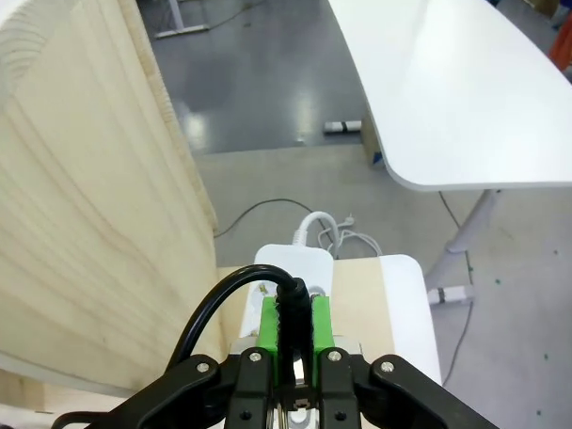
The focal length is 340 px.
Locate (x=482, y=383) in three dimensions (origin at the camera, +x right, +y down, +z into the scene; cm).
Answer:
(74.7, 63.1, 102.7)

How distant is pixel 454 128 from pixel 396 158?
0.142 metres

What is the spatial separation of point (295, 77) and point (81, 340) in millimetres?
2212

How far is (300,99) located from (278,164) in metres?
0.534

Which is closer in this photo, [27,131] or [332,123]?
[27,131]

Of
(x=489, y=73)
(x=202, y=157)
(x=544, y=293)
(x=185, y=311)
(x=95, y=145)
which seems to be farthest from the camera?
(x=202, y=157)

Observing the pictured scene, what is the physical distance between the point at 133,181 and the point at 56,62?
77mm

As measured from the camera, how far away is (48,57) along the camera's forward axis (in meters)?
0.087

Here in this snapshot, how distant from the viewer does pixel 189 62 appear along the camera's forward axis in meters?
2.307

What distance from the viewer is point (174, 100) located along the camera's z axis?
2.052 m

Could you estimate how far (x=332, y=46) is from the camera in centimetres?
231.7

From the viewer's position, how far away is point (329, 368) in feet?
0.307

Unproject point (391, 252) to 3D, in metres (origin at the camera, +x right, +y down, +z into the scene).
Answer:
(0.442, 0.157, 1.370)

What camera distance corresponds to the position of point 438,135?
501 millimetres

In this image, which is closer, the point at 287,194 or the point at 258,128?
the point at 287,194

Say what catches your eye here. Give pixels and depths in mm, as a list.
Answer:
- white power strip [294,261]: 284 mm
- plug [290,294]: 131 mm

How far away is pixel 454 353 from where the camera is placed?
1107 mm

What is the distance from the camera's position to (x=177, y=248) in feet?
0.717
